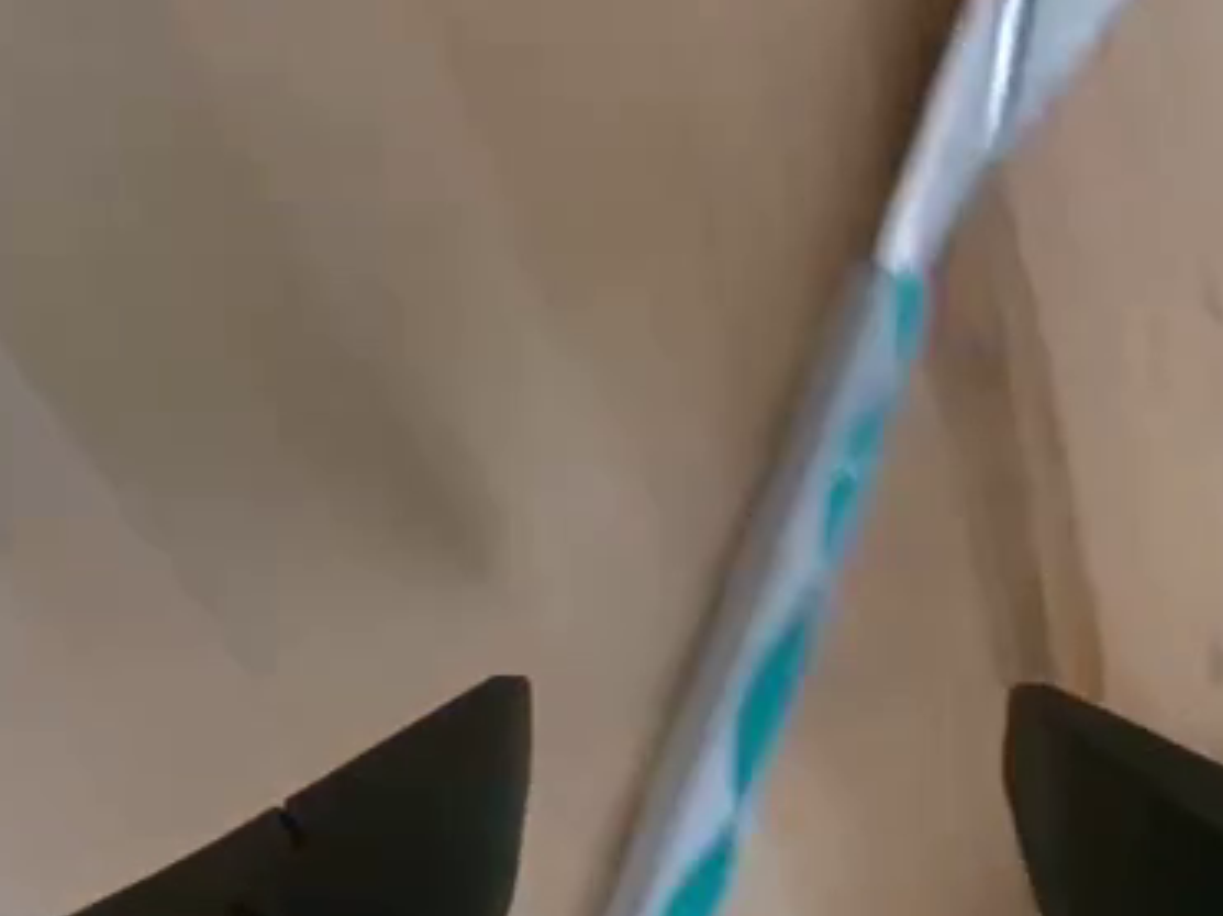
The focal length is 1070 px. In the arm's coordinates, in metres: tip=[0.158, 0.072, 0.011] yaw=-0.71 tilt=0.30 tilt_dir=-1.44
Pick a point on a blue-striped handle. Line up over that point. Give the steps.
Blue-striped handle: pixel (796, 627)
Going straight down, the gripper lands at: (724, 571)
Offset right in the image ≈ 0.011 m
Offset up in the image ≈ -0.011 m
Image right, in the arm's axes = (cos(yaw), sin(yaw)) = (cos(-0.71), sin(-0.71)) = (0.758, -0.652)
Image up, in the arm's axes = (-sin(yaw), cos(yaw)) = (0.652, 0.758)
Move = offset right · image right + offset up · image up = 0.011 · (0.758, -0.652) + (-0.011) · (0.652, 0.758) = (0.001, -0.016) m
Goal = tip + move = (0.158, 0.072) + (0.001, -0.016) = (0.159, 0.056) m
Length of the move = √(0.001² + (-0.016)²) = 0.016 m
Lined up before the move (within 0.02 m)? 0.016 < 0.02, so yes
